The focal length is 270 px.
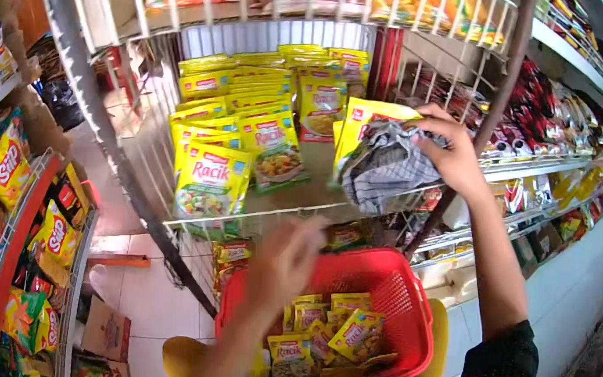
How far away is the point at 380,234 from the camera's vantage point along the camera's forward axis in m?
0.70

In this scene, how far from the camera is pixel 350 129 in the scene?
317mm

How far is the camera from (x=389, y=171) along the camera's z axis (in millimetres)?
343

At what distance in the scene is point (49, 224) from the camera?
518mm

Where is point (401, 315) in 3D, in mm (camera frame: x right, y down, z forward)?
(234, 282, 536)

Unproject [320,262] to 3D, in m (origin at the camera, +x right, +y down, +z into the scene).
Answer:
(0.050, 0.183, 0.659)

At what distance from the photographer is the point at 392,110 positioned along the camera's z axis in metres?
0.30

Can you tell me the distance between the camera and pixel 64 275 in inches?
21.33

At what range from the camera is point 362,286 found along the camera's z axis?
62.9 centimetres

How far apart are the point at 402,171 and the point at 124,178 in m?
0.33

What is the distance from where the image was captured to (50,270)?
475mm

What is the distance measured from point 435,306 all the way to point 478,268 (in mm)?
349

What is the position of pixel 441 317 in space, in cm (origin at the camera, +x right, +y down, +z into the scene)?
(36.6, 31.9, 56.1)

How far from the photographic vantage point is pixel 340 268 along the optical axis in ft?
2.09
